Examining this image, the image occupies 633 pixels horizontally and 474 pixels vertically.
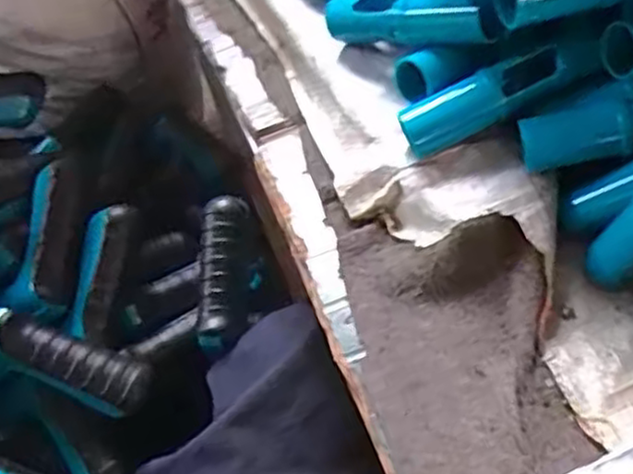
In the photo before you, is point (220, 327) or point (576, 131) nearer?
point (576, 131)

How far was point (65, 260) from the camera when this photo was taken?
54.9 cm

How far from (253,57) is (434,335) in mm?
272

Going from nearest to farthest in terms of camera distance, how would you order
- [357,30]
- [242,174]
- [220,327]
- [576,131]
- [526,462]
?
[526,462]
[576,131]
[357,30]
[220,327]
[242,174]

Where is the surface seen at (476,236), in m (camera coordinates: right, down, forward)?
(0.089, 0.000, 0.393)

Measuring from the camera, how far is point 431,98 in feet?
1.35

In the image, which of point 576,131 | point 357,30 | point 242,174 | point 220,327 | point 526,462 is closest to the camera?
point 526,462

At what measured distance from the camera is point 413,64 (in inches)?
16.54

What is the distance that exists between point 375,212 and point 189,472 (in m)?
0.19

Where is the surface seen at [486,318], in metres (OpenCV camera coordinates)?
(0.095, 0.046, 0.394)

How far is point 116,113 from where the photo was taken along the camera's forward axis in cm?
76.3

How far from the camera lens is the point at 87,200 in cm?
55.7

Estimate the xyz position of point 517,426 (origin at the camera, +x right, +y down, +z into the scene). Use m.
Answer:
(0.102, 0.097, 0.356)

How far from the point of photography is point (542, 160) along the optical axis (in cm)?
39.7

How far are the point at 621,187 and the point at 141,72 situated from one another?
50.7cm

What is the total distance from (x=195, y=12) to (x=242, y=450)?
34.2cm

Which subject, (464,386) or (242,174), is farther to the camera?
(242,174)

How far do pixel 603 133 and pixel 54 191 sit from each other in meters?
0.38

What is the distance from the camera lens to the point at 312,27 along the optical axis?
50.8cm

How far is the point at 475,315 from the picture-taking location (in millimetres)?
397

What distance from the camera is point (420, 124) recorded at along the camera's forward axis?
1.334 feet

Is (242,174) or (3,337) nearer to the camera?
(3,337)

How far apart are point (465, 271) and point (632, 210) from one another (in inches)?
3.75
